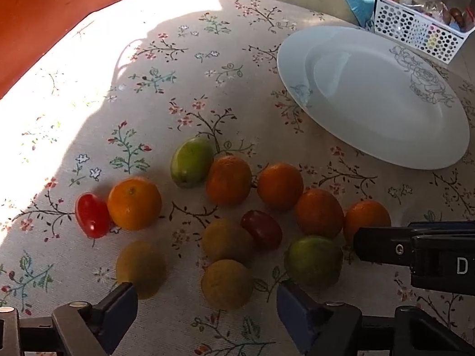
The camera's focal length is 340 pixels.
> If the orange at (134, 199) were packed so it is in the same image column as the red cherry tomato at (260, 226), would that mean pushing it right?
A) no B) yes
B)
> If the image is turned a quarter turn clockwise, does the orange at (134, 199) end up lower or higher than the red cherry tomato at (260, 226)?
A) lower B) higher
B)
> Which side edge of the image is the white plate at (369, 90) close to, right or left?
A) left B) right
B)
